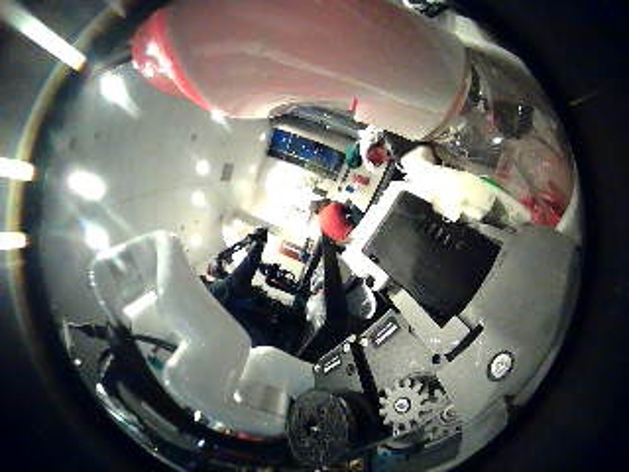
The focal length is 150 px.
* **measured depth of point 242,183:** 552 cm
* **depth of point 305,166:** 627 cm
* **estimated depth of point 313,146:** 605 cm
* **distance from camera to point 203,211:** 394 cm
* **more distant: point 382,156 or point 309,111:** point 309,111
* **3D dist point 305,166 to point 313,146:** 97 cm
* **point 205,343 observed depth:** 12 cm
